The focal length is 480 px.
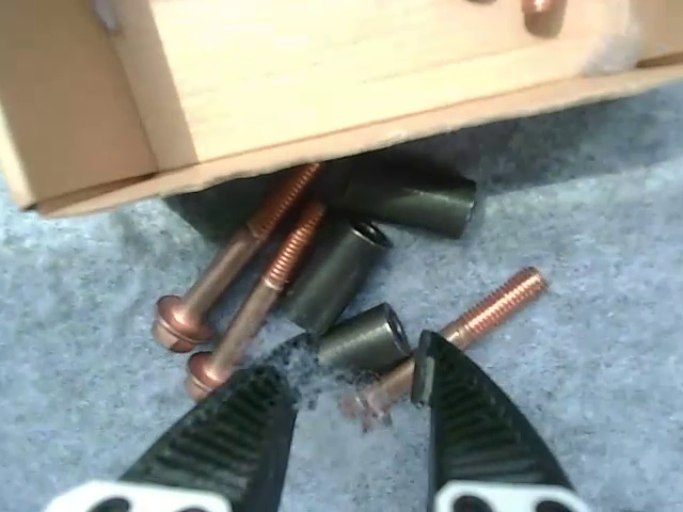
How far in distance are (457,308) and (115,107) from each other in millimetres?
115

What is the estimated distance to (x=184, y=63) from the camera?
13.6 centimetres

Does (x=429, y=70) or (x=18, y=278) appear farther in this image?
(x=18, y=278)

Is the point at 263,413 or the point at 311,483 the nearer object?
the point at 263,413

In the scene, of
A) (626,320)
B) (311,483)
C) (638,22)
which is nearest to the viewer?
(638,22)

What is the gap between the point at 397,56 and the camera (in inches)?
5.19

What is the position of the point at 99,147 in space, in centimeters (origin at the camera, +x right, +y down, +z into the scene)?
(-6.3, -2.7, 12.0)

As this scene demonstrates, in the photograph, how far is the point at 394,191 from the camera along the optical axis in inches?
5.10

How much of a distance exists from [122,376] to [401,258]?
105 millimetres

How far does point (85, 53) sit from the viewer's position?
12.2cm

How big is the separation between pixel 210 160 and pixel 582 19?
0.357 ft

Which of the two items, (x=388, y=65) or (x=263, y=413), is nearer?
(x=263, y=413)

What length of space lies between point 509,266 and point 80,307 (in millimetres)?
140

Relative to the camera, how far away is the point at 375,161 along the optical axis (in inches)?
5.17

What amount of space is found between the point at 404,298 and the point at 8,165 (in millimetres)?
107

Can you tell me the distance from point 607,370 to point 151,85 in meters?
0.165

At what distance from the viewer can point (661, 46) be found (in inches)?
4.60

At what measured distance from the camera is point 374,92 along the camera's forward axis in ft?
0.442

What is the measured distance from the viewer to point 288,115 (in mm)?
138

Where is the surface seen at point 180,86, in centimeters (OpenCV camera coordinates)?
(-4.9, -4.8, 13.7)

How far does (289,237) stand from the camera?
14.3 centimetres

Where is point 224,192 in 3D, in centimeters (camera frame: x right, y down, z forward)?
(-3.9, -2.0, 14.7)

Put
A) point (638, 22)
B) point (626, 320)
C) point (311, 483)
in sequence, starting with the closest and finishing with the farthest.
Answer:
point (638, 22)
point (626, 320)
point (311, 483)
